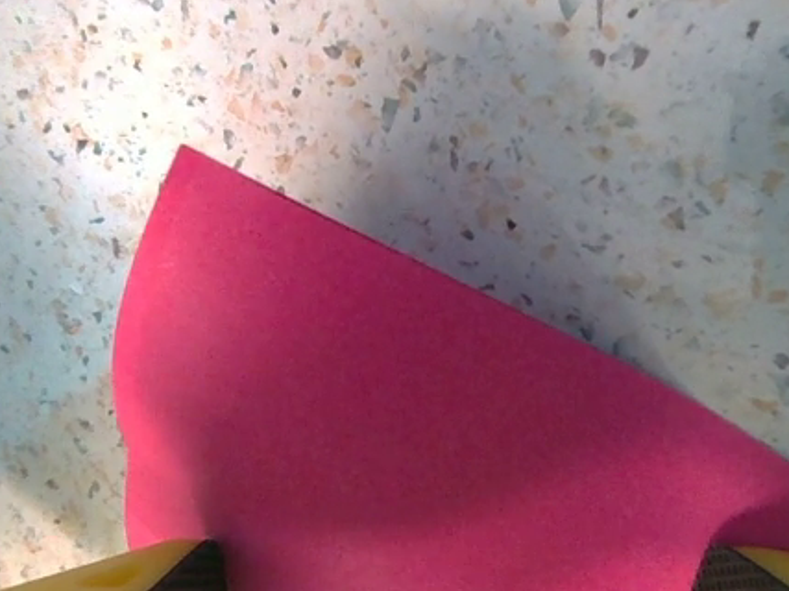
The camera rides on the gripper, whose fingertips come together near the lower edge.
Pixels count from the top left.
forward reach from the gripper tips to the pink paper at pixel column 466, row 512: 0.7 cm.
